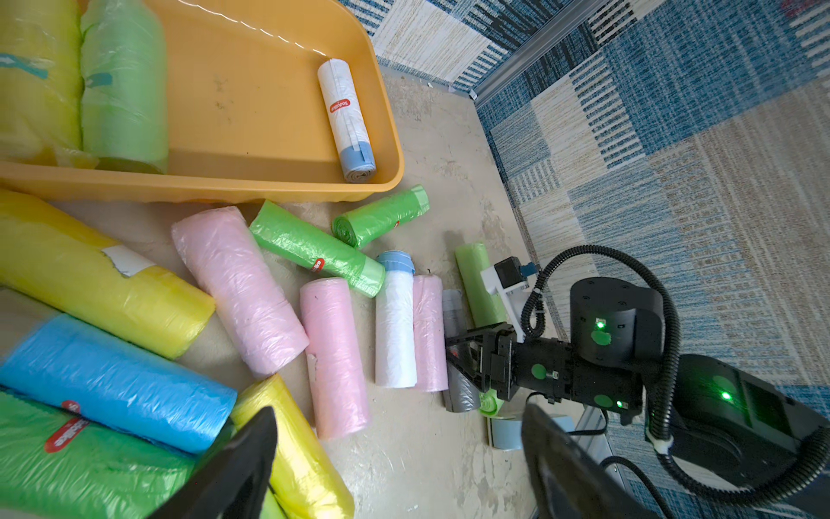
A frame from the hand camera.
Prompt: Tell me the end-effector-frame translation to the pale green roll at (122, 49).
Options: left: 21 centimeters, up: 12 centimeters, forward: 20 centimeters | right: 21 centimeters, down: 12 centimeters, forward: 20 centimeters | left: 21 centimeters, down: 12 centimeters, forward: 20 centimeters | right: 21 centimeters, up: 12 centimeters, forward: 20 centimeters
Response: left: 21 centimeters, up: 12 centimeters, forward: 20 centimeters

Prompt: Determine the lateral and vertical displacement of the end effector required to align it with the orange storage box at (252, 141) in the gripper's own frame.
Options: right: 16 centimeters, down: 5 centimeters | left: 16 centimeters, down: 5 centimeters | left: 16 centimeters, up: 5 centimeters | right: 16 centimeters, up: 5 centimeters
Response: left: 16 centimeters, up: 5 centimeters

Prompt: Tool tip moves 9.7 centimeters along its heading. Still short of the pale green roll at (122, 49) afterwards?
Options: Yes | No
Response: Yes

